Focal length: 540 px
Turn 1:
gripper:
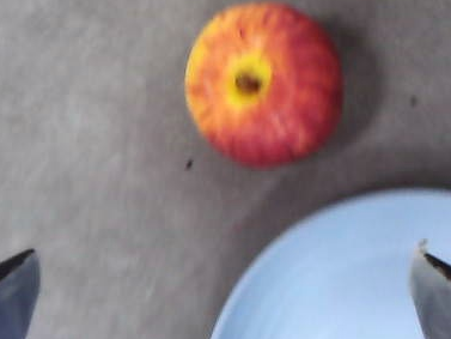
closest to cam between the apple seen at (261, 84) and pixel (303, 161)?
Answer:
apple seen at (261, 84)
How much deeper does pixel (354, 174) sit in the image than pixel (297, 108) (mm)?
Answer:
47
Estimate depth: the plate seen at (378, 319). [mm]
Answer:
253
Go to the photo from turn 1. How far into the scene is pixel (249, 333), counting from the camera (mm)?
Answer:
254
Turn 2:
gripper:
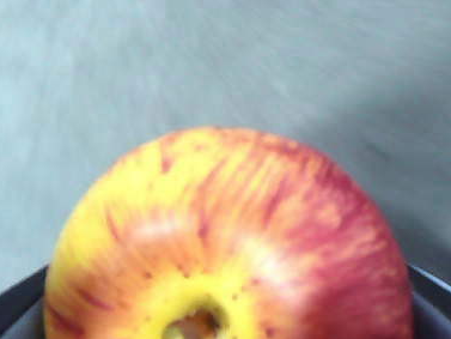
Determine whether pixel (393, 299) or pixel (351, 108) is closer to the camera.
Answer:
pixel (393, 299)
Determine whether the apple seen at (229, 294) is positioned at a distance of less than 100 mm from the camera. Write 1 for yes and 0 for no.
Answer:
1
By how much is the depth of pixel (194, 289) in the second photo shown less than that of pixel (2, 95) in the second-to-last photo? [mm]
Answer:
239
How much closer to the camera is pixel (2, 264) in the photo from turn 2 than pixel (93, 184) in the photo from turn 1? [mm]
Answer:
55
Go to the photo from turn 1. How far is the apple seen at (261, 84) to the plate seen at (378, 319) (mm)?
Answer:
124
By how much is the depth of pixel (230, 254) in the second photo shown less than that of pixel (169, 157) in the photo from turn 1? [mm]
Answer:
206
